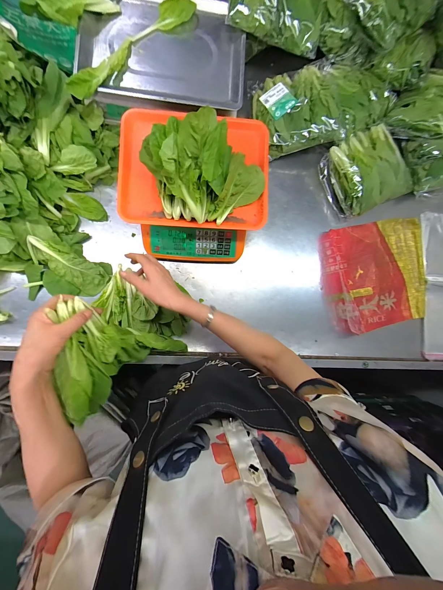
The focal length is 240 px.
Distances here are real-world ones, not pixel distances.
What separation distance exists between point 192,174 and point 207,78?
0.900ft

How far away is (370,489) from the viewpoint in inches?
8.00

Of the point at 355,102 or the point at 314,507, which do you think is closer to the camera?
the point at 314,507

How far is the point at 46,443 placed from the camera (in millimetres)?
326

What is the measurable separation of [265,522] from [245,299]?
42.9 cm

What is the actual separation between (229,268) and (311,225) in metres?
0.24

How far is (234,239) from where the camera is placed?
1.725 ft

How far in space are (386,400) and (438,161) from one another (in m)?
0.77

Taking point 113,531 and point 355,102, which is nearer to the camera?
point 113,531

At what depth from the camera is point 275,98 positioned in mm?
541

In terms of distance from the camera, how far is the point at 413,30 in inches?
21.34

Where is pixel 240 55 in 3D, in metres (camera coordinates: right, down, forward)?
(0.039, -0.499, 0.495)

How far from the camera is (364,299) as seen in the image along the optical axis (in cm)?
56.9

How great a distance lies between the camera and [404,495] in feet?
0.64

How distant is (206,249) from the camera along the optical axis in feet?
1.77

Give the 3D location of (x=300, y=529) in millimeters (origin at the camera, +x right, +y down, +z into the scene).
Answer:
(60, 178, 181)

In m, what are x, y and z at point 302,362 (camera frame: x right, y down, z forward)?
(0.136, 0.114, 0.401)

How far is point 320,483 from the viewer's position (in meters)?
0.20

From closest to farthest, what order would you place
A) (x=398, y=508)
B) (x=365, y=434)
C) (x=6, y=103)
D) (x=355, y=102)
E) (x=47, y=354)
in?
(x=398, y=508), (x=365, y=434), (x=47, y=354), (x=6, y=103), (x=355, y=102)

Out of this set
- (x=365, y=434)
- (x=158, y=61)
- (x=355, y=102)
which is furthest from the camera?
(x=355, y=102)

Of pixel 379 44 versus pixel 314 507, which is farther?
pixel 379 44

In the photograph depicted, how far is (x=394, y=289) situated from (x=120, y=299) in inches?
24.29

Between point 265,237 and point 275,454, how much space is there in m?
0.47
